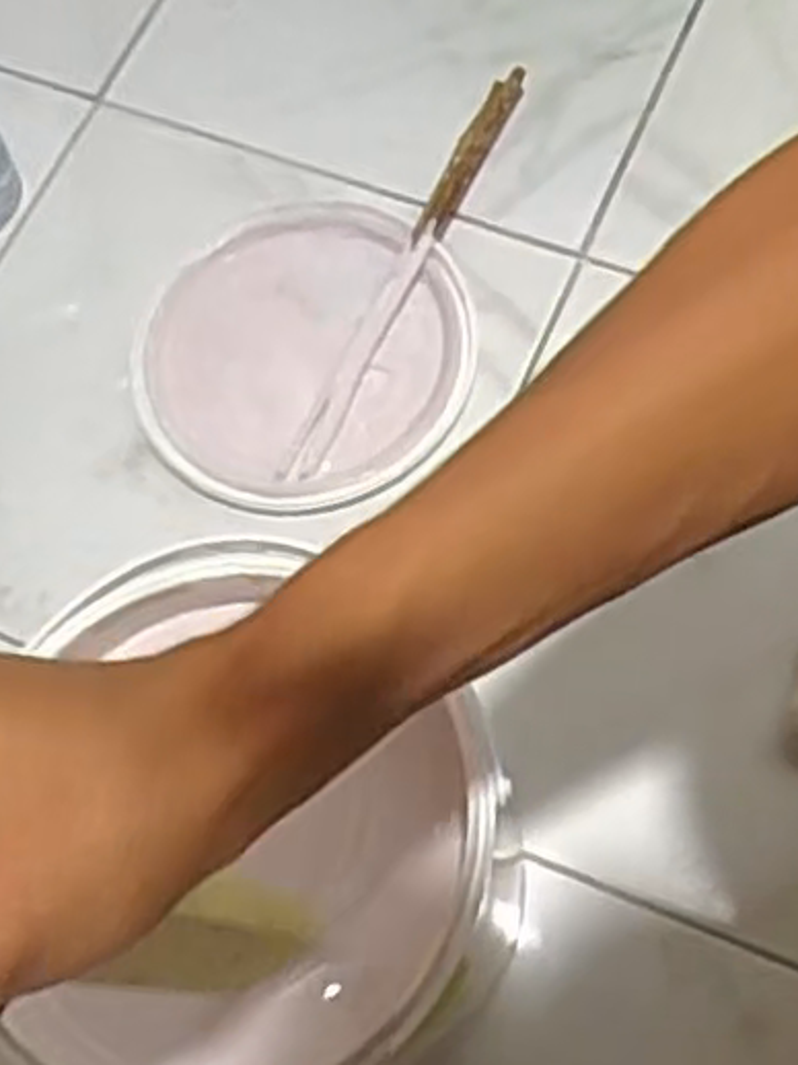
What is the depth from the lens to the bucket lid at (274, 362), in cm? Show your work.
Edges: (130, 360), (476, 360)
Actual size parallel to the image plane ≈ 17.9 cm
Size in the image = 476 − 130 = 346 px
Focal length ≈ 1340 px
Distance from the camera = focal length × actual size / size in the image = 1340 × 17.9 / 346 = 69.3 cm
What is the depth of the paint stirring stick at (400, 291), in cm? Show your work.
Edges: (517, 67), (293, 483)
Actual size parallel to the image plane ≈ 24.7 cm
Size in the image = √((517 − 293)² + (483 − 67)²) = 472 px
Distance from the camera = focal length × actual size / size in the image = 1340 × 24.7 / 472 = 70.1 cm
